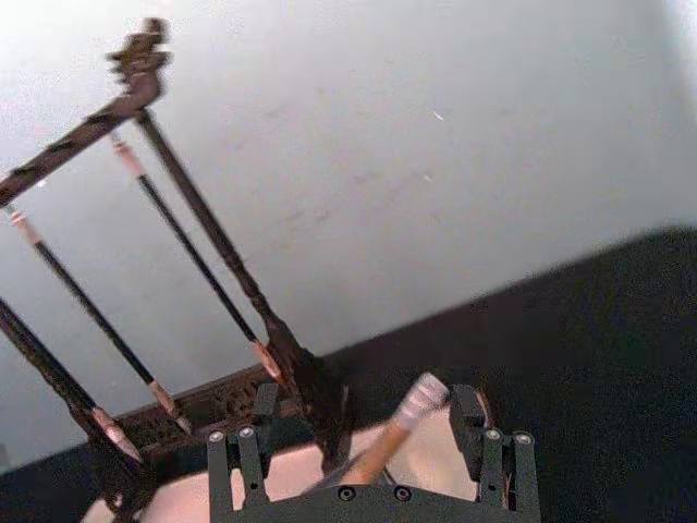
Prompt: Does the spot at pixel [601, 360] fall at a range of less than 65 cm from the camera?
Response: yes

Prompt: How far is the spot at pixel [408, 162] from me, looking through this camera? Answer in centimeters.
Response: 44.5 cm

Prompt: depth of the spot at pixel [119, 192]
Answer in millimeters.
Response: 503 mm

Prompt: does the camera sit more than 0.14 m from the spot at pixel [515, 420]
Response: yes

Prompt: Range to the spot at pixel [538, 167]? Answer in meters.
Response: 0.430 m

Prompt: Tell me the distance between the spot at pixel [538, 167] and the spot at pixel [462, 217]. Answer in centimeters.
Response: 8.9 cm

